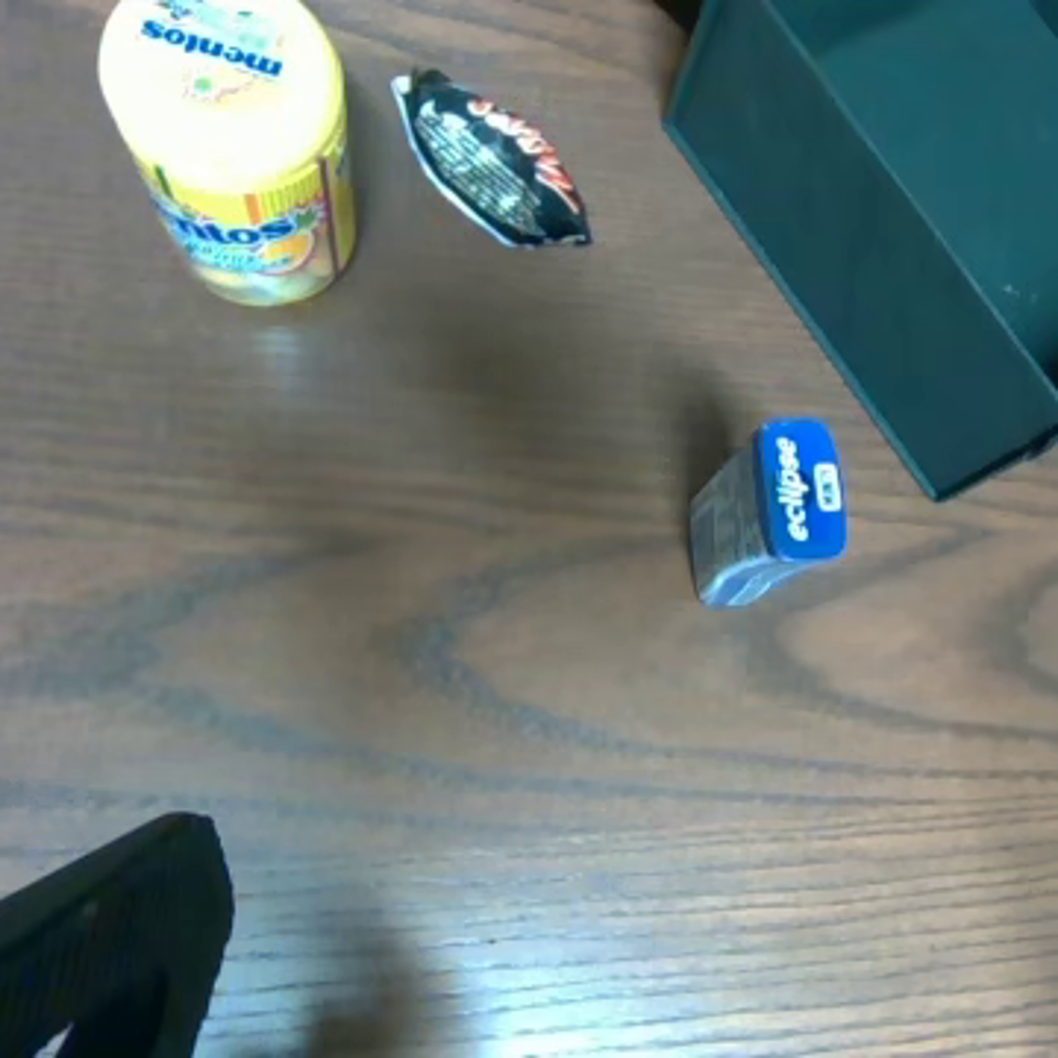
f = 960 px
the black snack packet at pixel (486, 157) span ... 84 millimeters.
distance from camera to the container at pixel (218, 72) ... 228 millimeters.
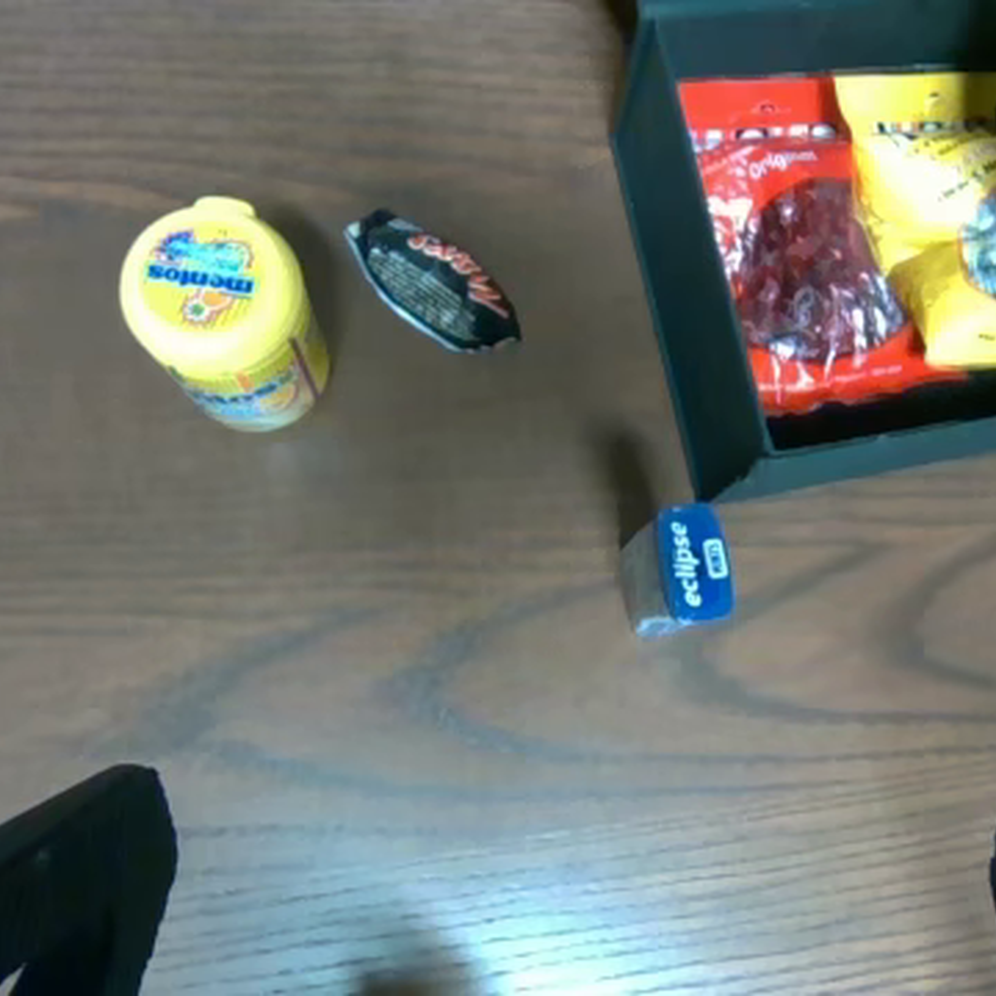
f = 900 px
distance from camera to the lid at pixel (211, 272) ... 283 millimeters.
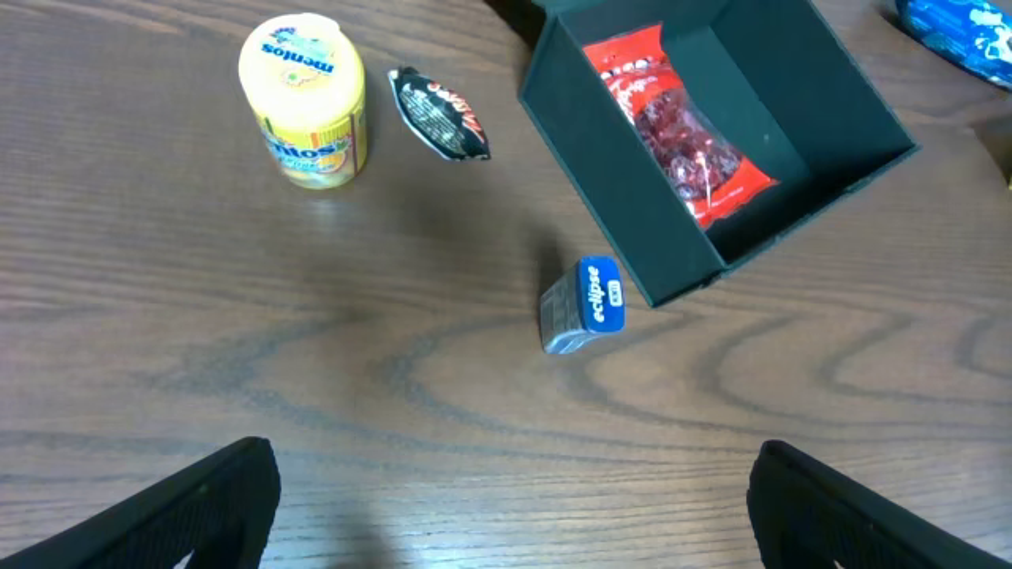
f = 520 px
distance from camera to the black snack packet at pixel (437, 113) ... 332 millimeters.
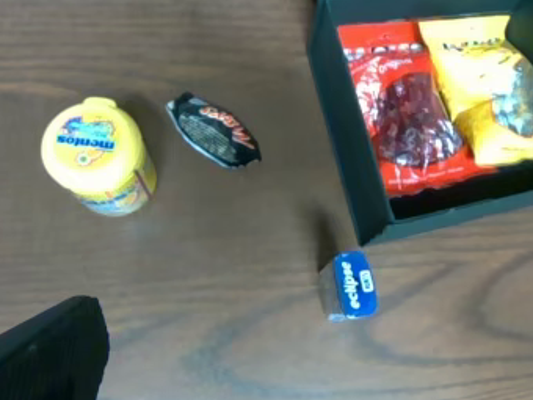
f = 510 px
distance from camera to the black snack packet at pixel (215, 134) ... 396 millimeters.
